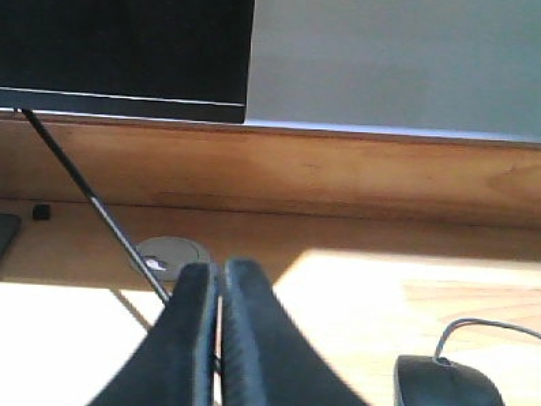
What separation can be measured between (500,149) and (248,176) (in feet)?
0.783

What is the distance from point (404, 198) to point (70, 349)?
36.1cm

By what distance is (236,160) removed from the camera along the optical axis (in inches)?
25.14

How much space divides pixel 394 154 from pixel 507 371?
0.225 metres

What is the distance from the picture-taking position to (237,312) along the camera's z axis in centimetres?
9.4

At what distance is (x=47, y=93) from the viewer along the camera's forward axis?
43.2cm

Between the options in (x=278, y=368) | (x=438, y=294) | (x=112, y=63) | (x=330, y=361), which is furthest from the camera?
(x=438, y=294)

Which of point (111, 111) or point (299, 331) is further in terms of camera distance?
point (111, 111)

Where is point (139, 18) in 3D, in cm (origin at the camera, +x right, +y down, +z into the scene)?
(-8.2, -11.6, 41.2)

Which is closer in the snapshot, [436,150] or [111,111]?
[111,111]

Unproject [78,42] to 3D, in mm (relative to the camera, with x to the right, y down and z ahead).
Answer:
(-123, -102, 417)

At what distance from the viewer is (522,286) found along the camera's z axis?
1.973 ft

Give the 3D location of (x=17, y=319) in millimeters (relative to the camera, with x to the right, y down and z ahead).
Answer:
(-176, 81, 468)

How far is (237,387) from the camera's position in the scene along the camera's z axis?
79mm

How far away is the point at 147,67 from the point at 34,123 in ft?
0.320

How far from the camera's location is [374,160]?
0.653m

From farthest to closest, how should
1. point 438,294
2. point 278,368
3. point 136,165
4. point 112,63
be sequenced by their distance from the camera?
1. point 136,165
2. point 438,294
3. point 112,63
4. point 278,368

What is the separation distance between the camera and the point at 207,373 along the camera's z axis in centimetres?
8.6

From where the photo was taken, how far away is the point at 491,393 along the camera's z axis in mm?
426

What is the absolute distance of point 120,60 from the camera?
424 millimetres

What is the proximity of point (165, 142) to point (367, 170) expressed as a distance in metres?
0.195

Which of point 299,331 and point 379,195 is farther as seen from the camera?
point 379,195

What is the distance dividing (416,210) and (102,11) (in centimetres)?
38.8
